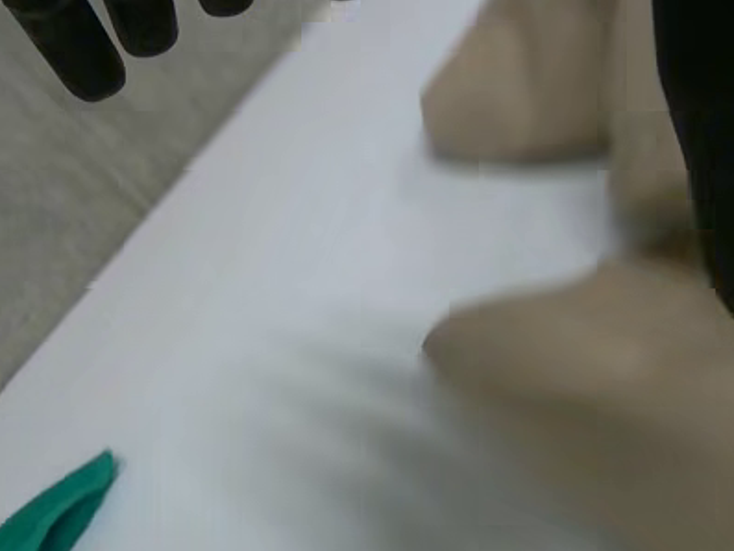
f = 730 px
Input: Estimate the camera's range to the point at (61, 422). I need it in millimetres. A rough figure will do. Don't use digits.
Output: Four hundred fifty-eight millimetres
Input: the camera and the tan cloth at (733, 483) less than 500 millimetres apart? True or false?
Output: True
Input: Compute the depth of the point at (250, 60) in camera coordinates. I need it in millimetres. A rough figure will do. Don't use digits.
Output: Six hundred fifty-eight millimetres
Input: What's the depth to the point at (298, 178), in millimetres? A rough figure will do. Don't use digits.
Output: Four hundred ninety-one millimetres
